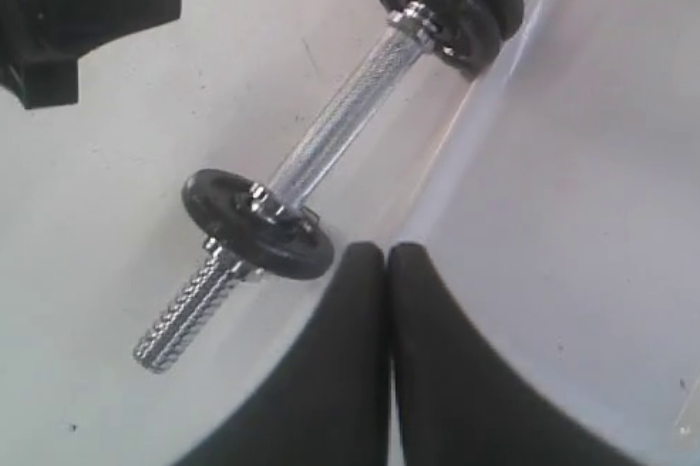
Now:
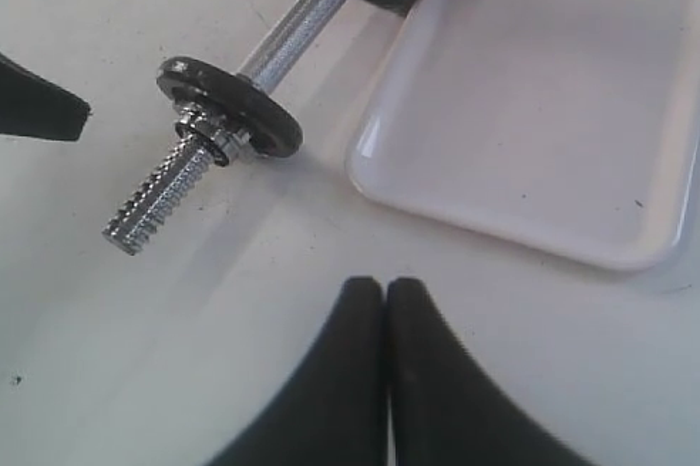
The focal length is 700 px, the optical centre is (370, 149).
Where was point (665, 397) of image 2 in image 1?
out of view
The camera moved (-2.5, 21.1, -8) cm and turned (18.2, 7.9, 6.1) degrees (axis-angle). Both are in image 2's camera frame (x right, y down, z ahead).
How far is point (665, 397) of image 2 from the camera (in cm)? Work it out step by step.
Same point in image 1: out of view, so can't triangulate
Depth ≈ 36.0 cm
